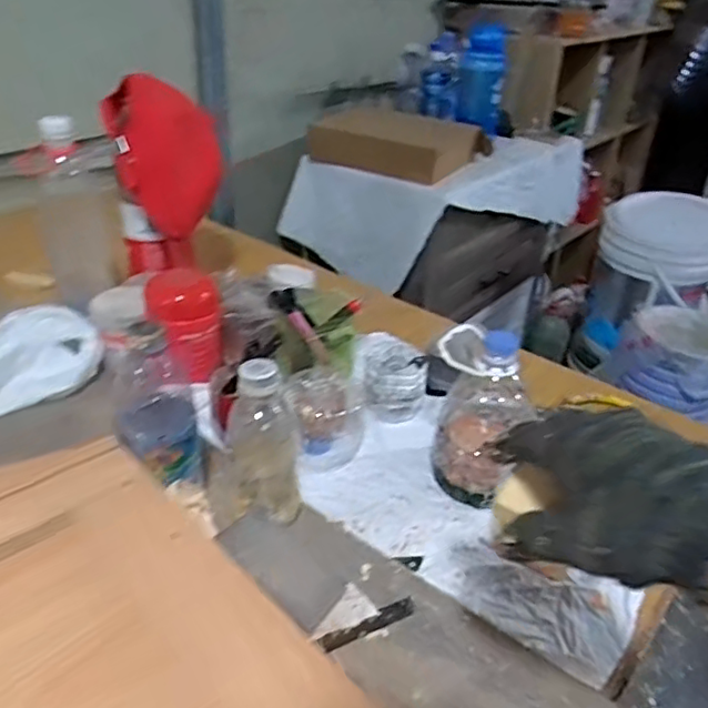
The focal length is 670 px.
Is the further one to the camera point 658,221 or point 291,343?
point 658,221

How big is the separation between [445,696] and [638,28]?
87.12 inches

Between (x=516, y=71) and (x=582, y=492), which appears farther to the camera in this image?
(x=516, y=71)

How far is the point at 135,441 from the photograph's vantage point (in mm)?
542

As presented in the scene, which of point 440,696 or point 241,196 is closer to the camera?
point 440,696

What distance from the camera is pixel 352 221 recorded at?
146.0 centimetres

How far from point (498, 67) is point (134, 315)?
3.702 ft

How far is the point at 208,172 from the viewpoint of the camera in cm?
85.1

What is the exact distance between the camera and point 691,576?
29.6cm

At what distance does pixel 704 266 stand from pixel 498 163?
21.71 inches

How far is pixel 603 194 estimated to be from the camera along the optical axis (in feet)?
8.241

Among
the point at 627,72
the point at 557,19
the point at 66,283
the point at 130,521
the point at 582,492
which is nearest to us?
the point at 582,492

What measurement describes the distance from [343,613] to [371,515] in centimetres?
12.4

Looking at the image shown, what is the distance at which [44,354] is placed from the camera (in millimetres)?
764

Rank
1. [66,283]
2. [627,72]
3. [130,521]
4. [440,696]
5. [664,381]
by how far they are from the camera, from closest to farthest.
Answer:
[130,521]
[440,696]
[66,283]
[664,381]
[627,72]

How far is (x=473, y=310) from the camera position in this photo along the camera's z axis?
5.649 ft

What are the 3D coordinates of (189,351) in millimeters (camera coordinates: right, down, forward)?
(-185, -3, 754)

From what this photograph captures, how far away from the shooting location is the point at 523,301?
1.969 m

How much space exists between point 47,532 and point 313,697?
0.183 m

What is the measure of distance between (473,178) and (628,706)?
3.823 feet

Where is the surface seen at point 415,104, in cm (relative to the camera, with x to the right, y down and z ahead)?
(15.2, -61.6, 165.6)

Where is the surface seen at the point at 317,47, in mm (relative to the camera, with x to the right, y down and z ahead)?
(-86, -734, 1603)

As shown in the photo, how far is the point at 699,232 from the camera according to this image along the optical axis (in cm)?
160.8
